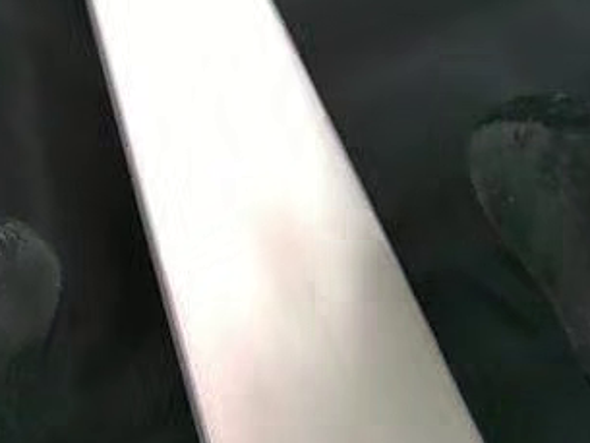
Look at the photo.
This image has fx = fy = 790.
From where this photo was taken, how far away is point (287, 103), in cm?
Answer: 12.6 centimeters
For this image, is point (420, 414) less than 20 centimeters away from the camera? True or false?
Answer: true
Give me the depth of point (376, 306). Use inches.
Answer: 4.6 inches
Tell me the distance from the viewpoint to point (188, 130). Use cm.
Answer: 12.2 centimeters
